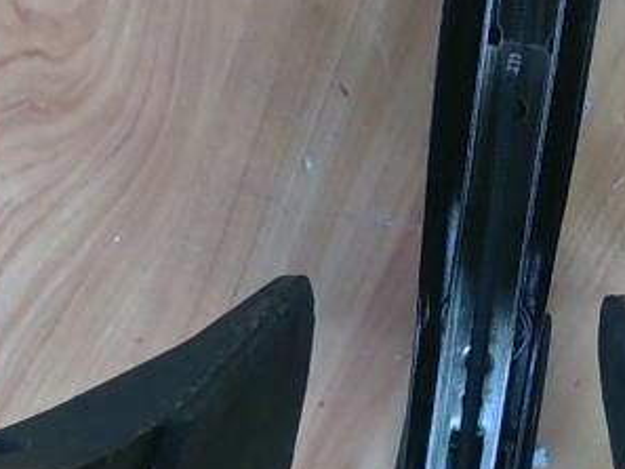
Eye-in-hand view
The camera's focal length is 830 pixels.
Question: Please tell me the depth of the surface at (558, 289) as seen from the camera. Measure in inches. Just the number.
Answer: 6.4

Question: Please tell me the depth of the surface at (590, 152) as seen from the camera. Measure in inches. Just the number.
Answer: 5.9

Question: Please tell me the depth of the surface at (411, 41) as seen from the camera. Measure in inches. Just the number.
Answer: 6.1

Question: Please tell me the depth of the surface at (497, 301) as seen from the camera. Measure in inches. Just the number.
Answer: 5.5

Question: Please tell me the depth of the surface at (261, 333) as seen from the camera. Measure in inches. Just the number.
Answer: 4.7

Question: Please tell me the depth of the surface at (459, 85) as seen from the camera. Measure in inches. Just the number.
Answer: 5.0

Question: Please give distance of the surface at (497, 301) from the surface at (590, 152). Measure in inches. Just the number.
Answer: 1.4

